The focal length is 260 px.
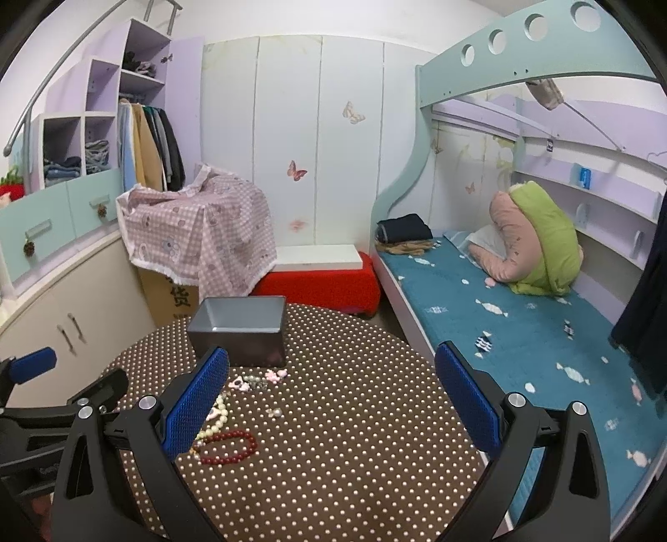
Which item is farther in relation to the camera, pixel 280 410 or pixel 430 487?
pixel 280 410

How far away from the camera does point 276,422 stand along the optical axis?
0.279 meters

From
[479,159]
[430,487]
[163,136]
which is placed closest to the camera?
[430,487]

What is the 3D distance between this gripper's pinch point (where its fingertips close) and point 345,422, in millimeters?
210

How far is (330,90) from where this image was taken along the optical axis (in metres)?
1.309

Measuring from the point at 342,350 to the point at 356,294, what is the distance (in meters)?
1.152

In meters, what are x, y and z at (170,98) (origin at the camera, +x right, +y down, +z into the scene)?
(-1.012, -1.145, 1.116)

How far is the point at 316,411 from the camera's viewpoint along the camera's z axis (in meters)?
0.297

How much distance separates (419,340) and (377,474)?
2.574 feet

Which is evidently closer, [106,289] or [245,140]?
[106,289]

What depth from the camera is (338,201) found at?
1654 millimetres

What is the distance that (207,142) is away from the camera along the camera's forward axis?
137.7 cm

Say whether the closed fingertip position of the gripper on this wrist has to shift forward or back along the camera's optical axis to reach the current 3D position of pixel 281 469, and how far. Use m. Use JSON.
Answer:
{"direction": "forward", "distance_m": 0.091}

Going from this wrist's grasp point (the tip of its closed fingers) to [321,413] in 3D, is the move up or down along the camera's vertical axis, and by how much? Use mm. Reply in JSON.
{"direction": "down", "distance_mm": 136}

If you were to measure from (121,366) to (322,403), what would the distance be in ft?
1.167

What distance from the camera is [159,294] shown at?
103.4cm

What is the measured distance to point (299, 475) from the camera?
0.215m

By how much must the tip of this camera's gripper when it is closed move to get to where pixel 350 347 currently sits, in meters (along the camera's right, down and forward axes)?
(0.034, 0.078, 0.279)

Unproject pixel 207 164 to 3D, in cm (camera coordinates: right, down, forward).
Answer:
(-79.1, -73.7, 144.0)

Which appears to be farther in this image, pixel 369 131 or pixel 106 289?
pixel 369 131

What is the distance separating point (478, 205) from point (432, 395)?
1.848 meters

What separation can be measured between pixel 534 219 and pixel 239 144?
5.877ft

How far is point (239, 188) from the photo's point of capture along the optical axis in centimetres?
127.5

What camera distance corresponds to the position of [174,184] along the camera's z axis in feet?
4.190

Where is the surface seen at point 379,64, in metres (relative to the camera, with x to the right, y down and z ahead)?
(0.329, -1.381, 1.227)

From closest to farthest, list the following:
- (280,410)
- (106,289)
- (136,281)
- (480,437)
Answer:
(480,437) → (280,410) → (106,289) → (136,281)

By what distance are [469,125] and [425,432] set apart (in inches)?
75.21
